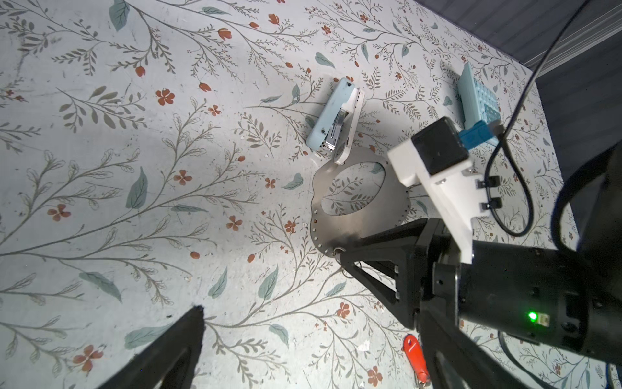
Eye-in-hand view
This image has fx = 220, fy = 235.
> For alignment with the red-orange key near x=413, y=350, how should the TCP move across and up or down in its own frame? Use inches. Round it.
Aligning the claw with the red-orange key near x=413, y=350 in the tool frame takes 5 in right and 7 in down.
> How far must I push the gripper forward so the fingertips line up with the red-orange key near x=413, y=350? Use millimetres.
93 mm or so.
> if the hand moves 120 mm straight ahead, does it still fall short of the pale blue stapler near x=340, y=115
Yes.
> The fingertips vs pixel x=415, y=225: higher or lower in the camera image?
The fingertips are lower in the camera image.
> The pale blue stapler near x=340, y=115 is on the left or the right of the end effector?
Right for the pale blue stapler near x=340, y=115.
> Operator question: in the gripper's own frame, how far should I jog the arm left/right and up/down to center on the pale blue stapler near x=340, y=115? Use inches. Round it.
Move the gripper 2 in right and 2 in up.
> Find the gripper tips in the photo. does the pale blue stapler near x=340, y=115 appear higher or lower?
In the photo, the pale blue stapler near x=340, y=115 appears higher than the gripper tips.
